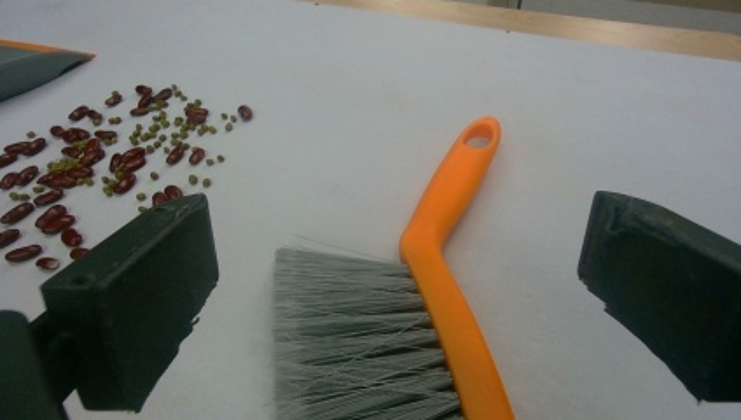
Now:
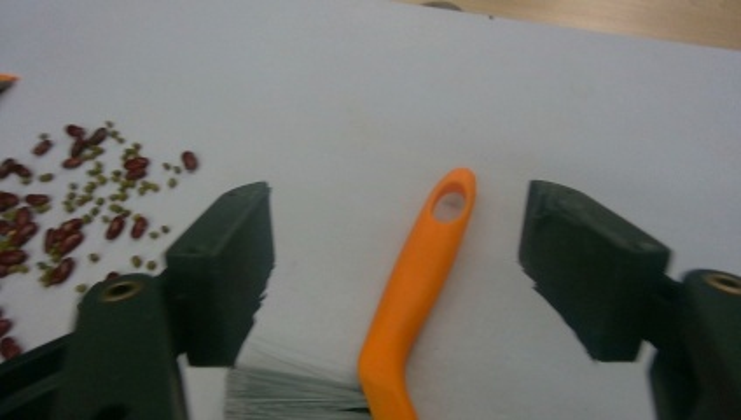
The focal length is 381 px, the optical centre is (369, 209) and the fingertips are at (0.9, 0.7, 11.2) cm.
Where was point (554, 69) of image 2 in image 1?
[566, 65]
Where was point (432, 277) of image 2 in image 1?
[466, 186]
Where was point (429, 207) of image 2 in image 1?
[461, 140]
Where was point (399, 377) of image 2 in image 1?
[440, 254]
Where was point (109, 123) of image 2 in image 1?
[174, 86]
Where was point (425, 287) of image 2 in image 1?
[460, 193]
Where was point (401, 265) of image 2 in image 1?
[437, 178]
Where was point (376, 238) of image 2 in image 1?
[411, 168]
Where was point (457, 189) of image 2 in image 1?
[483, 133]
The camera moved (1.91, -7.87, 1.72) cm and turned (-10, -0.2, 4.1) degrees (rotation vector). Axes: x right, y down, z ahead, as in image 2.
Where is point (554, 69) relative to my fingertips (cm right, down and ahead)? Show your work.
Match in image 1: (566, 65)
Lens distortion: small
With the camera's turn undone = (566, 65) rotated by (10, 0.2, -4.1) degrees = (572, -33)
Disparity in y = -33 − 69 = -102 px
Pixels from centre = -33 − 209 = -242 px
Depth = (focal length × move down − pixels from centre × move ahead) / disparity = (381 × (-7.87) − (-242) × 1.72) / (-102) = (-2998.47 − (-416.24)) / (-102) = -2582.23 / (-102) = 25.3 cm
Right of the camera ≈ 12.4 cm
Down from the camera ≈ -9.4 cm
From the fingertips = (right, down, depth) − fingertips = (12.4, -9.4, 25.3) − (0.9, 0.7, 11.2) = (11.5, -10.1, 14.1) cm
Between the fingers? no
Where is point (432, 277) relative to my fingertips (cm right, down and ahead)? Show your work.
Match in image 1: (466, 186)
Lens distortion: small
With the camera's turn undone = (466, 186) rotated by (10, 0.2, -4.1) degrees = (466, 111)
Disparity in y = 111 − 277 = -166 px
Pixels from centre = 111 − 209 = -98 px
Depth = (focal length × move down − pixels from centre × move ahead) / disparity = (381 × (-7.87) − (-98) × 1.72) / (-166) = (-2998.47 − (-168.56)) / (-166) = -2829.91 / (-166) = 17.0 cm
Right of the camera = (x − centre x) × depth / focal length = (432 − 369) × 17.0 / 381 = 2.8 cm
Down from the camera = (y − centre y) × depth / focal length = (277 − 209) × 17.0 / 381 = 3.0 cm
From the fingertips = (right, down, depth) − fingertips = (2.8, 3.0, 17.0) − (0.9, 0.7, 11.2) = (1.9, 2.3, 5.8) cm
Between the fingers? no
